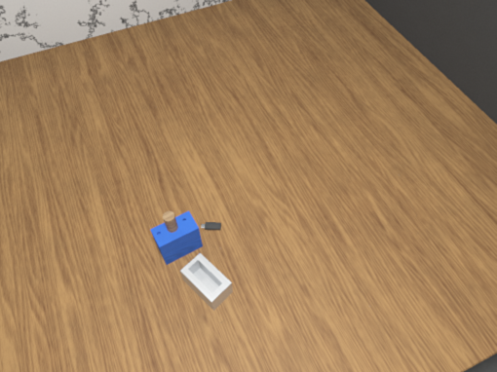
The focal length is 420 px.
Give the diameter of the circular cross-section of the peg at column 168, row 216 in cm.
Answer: 2
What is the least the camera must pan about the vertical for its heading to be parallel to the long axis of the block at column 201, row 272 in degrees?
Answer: 45
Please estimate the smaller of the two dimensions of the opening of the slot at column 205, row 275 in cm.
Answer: 2
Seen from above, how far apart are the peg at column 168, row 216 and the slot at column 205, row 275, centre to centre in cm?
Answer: 9
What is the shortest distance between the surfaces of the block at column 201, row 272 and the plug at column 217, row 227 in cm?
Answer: 7
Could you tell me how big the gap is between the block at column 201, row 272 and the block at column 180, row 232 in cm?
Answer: 3
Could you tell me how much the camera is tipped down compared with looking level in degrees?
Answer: 56
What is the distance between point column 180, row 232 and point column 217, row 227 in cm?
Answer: 10
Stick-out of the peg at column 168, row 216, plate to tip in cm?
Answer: 4
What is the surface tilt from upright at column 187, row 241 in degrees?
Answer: 0
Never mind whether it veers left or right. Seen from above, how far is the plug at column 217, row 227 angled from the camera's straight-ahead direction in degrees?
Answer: 88
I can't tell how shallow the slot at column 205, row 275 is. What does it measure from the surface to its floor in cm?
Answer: 3
